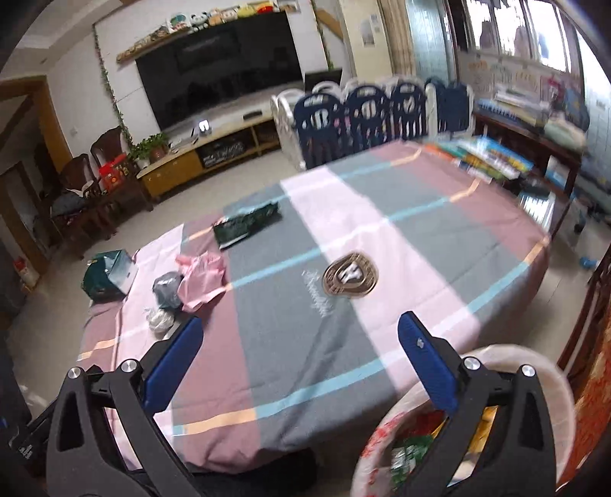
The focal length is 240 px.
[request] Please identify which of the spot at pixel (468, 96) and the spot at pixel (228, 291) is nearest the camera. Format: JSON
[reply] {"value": "spot at pixel (228, 291)"}
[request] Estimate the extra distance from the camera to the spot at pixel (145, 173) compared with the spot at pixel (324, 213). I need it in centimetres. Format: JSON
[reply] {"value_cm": 139.3}
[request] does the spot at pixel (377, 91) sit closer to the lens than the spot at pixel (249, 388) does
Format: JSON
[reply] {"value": false}
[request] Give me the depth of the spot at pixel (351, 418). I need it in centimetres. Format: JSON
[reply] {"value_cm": 19.6}
